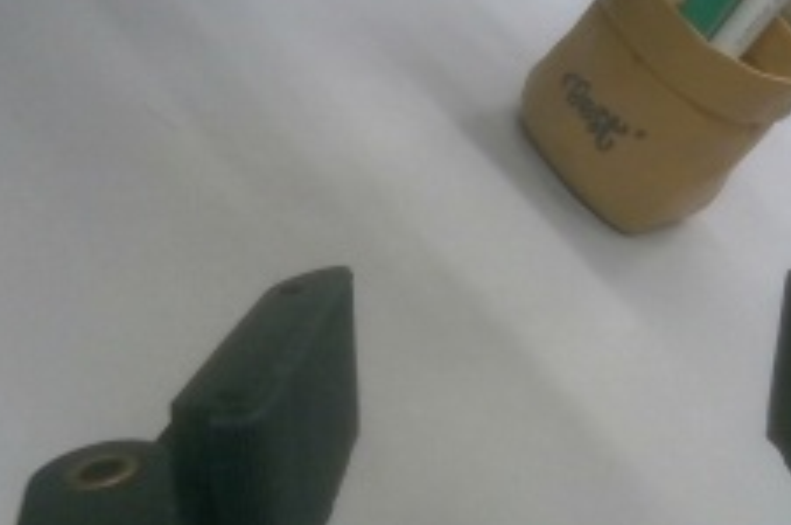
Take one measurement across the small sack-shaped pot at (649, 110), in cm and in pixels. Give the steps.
Actual size: about 7.3 cm
Opposite edges: (580, 22), (737, 160)
Size in pixels = sqrt((737 - 580)^2 + (160 - 22)^2) = 209 px
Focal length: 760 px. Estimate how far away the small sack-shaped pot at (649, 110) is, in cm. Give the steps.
Depth = focal length * actual size / size in pixels = 760 * 7.3 / 209 = 26.5 cm
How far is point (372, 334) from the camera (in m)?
0.202
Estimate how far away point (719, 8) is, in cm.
26.2
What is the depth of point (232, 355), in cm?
7.7
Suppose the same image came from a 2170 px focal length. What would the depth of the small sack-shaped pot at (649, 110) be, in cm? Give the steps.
Depth = focal length * actual size / size in pixels = 2170 * 7.3 / 209 = 75.8 cm
